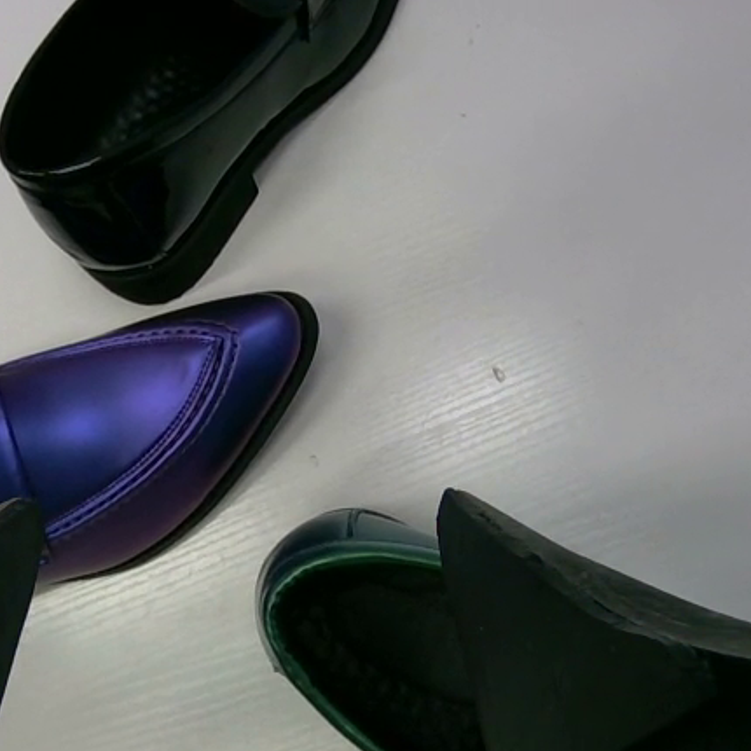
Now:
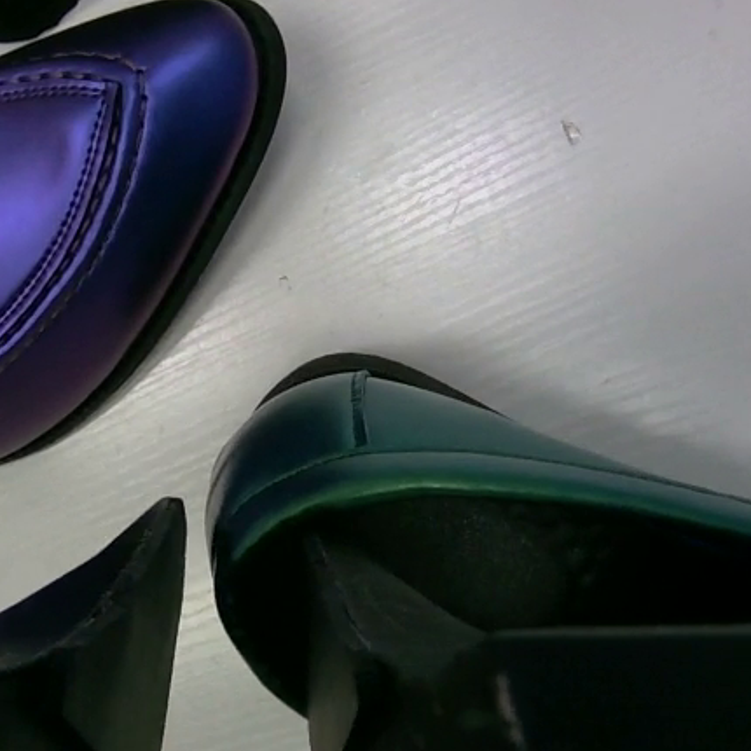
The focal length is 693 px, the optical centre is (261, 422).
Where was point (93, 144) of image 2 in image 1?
[203, 369]
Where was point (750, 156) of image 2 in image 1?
[612, 394]
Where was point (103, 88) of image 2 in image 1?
[213, 339]
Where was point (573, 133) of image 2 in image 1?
[500, 374]
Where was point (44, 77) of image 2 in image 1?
[179, 332]
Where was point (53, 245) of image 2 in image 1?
[172, 425]
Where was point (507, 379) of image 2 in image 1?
hidden
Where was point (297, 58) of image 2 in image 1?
[327, 323]
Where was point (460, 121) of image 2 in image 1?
[428, 364]
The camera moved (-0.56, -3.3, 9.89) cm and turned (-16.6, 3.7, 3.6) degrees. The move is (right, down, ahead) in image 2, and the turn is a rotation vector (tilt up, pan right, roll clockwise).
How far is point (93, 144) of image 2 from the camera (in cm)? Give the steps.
Same point in image 1: (203, 369)
Lens distortion: small
Without the rotation = (203, 369) rotated by (16.6, -3.7, -3.6) degrees = (142, 161)
Shift in x = 142 - 93 = 49 px
Pixels from centre = 142 - 261 = -119 px
Depth = (focal length * move right - pixels from centre * move ahead) / shift = (693 * (-0.56) - (-119) * 9.89) / 49 = (-388.08 - (-1176.91)) / 49 = 788.83 / 49 = 16.1 cm
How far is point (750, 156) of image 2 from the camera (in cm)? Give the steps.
Same point in image 1: (612, 394)
Lens distortion: small
Without the rotation = (612, 394) rotated by (16.6, -3.7, -3.6) degrees = (567, 167)
Shift in x = 567 - 750 = -183 px
Pixels from centre = 567 - 261 = 306 px
Depth = (focal length * move right - pixels from centre * move ahead) / shift = (693 * (-0.56) - 306 * 9.89) / (-183) = (-388.08 - 3026.34) / (-183) = -3414.42 / (-183) = 18.7 cm
